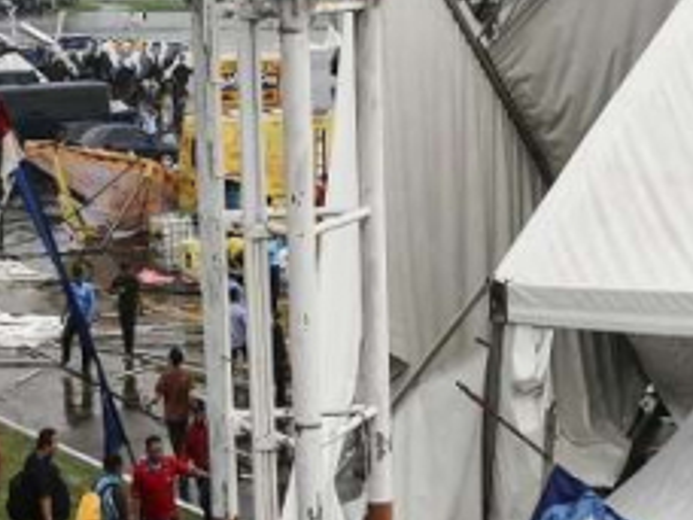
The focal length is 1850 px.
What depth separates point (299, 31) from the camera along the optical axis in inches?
320

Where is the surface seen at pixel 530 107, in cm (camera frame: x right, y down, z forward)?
(177, -146, 1774)

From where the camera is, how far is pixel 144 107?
2417 inches

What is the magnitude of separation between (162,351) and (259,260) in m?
18.3

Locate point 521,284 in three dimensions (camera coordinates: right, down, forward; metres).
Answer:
(1.23, 0.17, 12.97)

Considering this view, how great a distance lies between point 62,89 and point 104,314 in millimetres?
20111

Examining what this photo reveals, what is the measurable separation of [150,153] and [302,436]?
34.8 meters

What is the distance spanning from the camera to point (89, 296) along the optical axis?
25.8 meters

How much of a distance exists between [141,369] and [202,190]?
16.9m

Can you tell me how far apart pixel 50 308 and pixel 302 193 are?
23.2 metres

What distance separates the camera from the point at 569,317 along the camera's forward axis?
12.8m

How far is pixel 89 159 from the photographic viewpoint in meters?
36.6

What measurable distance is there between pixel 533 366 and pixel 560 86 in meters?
3.94

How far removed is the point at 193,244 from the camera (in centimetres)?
3282

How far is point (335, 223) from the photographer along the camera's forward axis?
8.64 meters

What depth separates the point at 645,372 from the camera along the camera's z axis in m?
17.2

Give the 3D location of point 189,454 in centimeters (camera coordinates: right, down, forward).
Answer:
(-148, 184, 1761)

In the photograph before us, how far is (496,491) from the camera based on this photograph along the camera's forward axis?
50.2 ft
